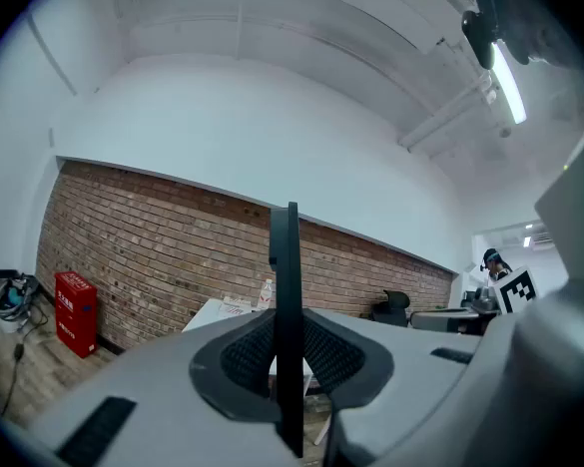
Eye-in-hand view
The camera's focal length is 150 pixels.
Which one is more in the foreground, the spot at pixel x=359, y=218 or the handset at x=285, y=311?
the handset at x=285, y=311

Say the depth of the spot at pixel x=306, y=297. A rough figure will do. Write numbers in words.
one hundred five centimetres

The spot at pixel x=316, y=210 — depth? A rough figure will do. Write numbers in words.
one hundred two centimetres

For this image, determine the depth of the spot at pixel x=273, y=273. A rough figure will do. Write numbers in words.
one hundred centimetres

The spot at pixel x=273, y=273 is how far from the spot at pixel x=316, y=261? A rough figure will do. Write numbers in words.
thirty-four centimetres

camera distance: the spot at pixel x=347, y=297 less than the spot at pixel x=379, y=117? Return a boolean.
true

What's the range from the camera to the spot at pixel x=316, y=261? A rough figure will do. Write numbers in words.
one hundred eleven centimetres

